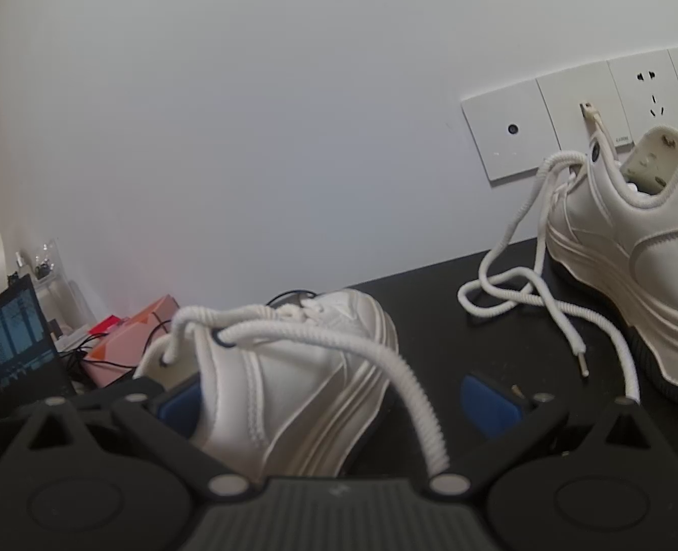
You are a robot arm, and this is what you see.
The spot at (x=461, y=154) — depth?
14.5 in
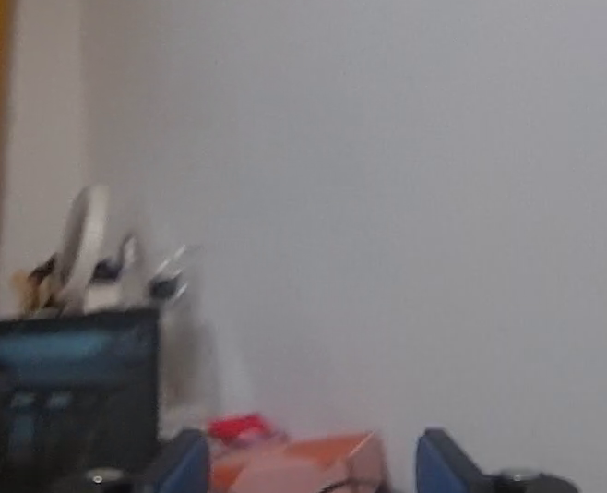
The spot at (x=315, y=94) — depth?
32.7 in
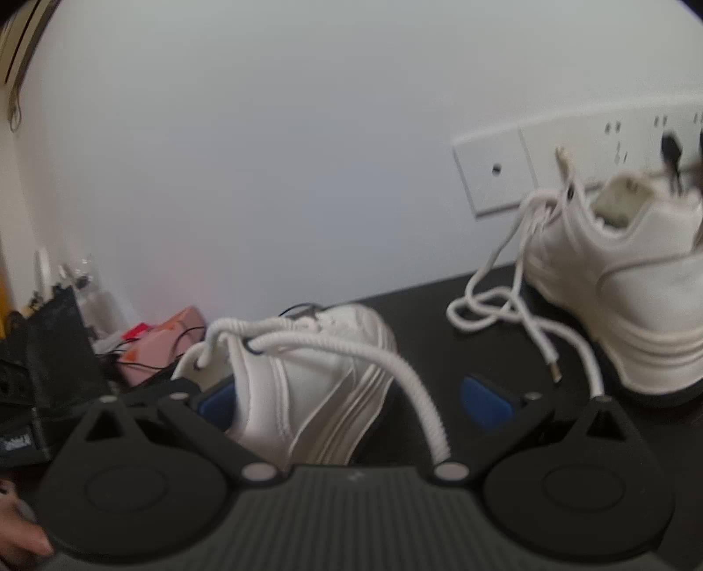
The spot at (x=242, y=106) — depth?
16.0 in
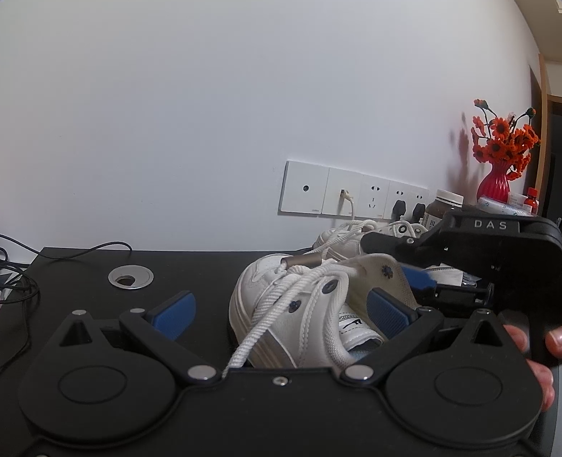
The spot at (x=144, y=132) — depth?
13.7 in
